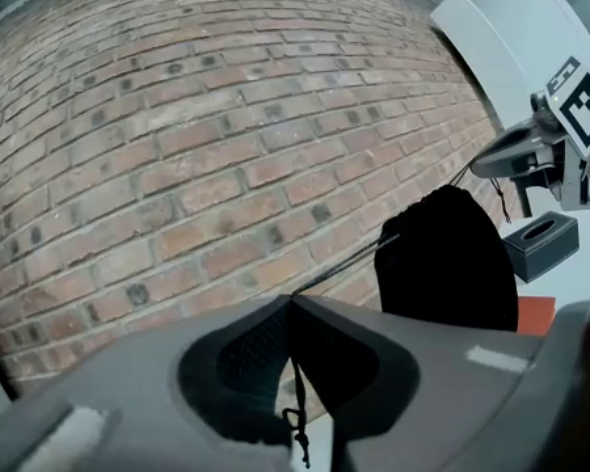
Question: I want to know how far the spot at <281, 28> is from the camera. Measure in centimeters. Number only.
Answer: 36.2

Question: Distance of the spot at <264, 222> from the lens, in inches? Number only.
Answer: 13.7

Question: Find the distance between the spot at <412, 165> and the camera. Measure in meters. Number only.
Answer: 0.477

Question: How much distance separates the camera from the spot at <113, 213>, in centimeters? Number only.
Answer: 26.0

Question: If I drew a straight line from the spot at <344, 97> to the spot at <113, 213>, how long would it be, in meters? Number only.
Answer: 0.557

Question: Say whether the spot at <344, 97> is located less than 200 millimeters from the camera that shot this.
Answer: nope

